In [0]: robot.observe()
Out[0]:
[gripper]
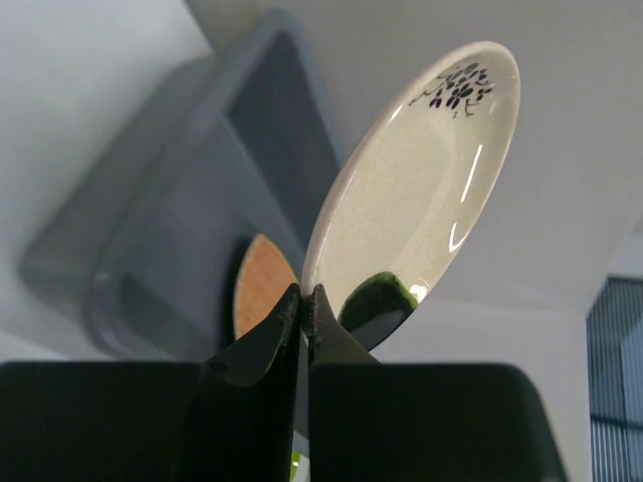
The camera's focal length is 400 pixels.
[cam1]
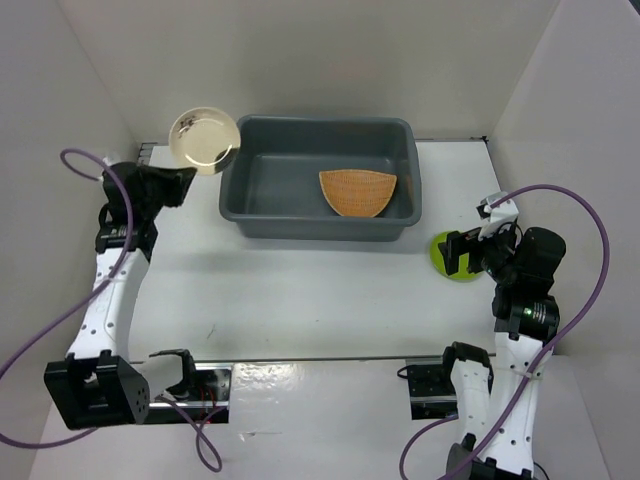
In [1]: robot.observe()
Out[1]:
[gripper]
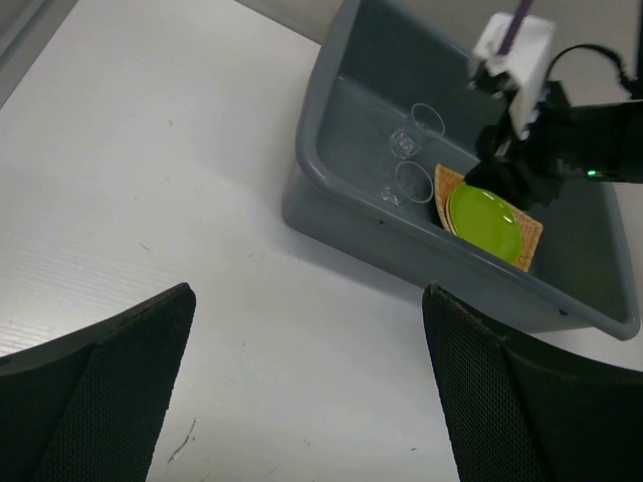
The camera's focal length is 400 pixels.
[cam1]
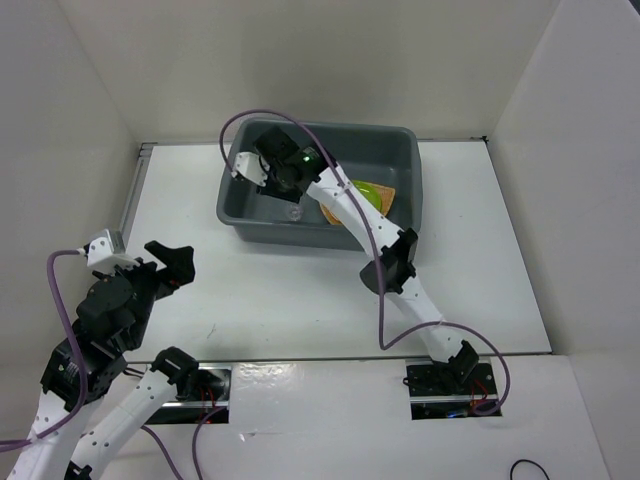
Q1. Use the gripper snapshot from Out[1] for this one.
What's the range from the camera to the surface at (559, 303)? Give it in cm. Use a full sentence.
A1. From where the picture was taken, the surface at (559, 303) is about 45.2 centimeters away.

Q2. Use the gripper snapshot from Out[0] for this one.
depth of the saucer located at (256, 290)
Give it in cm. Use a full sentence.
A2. Measured from the camera, the saucer located at (256, 290) is 59.1 centimeters away.

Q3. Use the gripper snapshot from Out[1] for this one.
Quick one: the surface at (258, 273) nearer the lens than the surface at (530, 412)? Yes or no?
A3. No.

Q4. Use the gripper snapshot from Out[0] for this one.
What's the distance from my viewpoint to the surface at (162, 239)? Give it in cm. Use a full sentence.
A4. From the lens, the surface at (162, 239) is about 44.6 centimeters away.

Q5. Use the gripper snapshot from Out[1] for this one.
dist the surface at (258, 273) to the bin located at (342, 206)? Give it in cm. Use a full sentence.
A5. The bin located at (342, 206) lies at a distance from the surface at (258, 273) of about 12.7 centimeters.

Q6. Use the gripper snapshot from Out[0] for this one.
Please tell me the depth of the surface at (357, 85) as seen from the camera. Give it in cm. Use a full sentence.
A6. From where the picture was taken, the surface at (357, 85) is about 52.6 centimeters away.

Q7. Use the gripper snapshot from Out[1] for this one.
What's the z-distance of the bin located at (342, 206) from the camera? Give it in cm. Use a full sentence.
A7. As far as I can tell, the bin located at (342, 206) is 40.3 centimeters from the camera.

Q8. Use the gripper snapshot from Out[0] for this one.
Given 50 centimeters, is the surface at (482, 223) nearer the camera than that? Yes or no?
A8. No.

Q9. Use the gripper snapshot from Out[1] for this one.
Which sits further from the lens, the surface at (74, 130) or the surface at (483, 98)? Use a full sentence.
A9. Ranking the surface at (483, 98) and the surface at (74, 130) by depth, the farther comes out as the surface at (483, 98).

